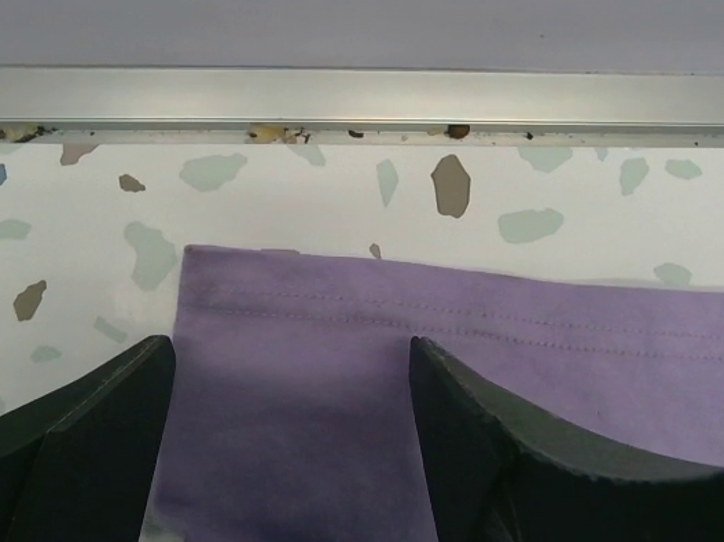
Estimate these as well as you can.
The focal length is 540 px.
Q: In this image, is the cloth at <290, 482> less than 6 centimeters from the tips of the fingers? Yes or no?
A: yes
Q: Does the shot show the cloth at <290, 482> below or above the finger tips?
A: below
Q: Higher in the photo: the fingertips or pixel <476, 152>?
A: pixel <476, 152>
